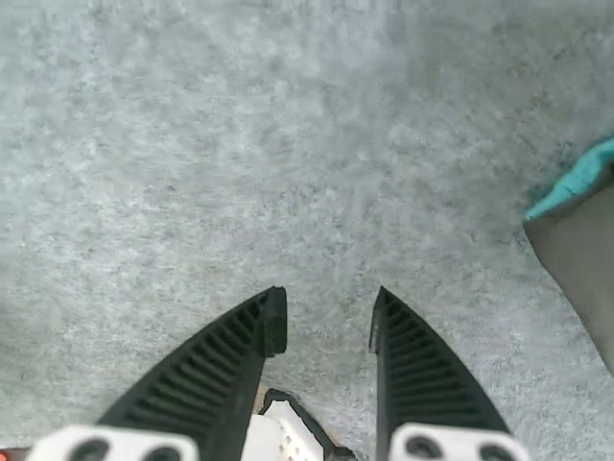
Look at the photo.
Prompt: What's the 3D distance point (351, 364) to point (59, 216)?
(A) 17.5 cm
(B) 9.1 cm
(C) 33.6 cm
Response: A

Prompt: farther from camera: point (351, 364) or point (447, 92)?
(A) point (351, 364)
(B) point (447, 92)
Response: A

Prompt: camera to point (286, 429) distance pls
(A) 13.7 cm
(B) 87.7 cm
(C) 25.4 cm
(D) 47.2 cm
Response: C

Prompt: which one closer to camera, point (111, 196) or point (219, 423)?
(A) point (219, 423)
(B) point (111, 196)
Response: A

Prompt: Estimate the camera's range to point (59, 216).
(A) 21.8 cm
(B) 13.5 cm
Response: A

Prompt: Range to point (575, 183)?
(A) 41.9 cm
(B) 60.2 cm
(C) 29.1 cm
(D) 20.3 cm
Response: D

Prompt: Estimate the true distance between point (286, 429) and point (447, 92).
(A) 51.0 cm
(B) 20.3 cm
(C) 32.2 cm
(D) 80.9 cm
Response: B

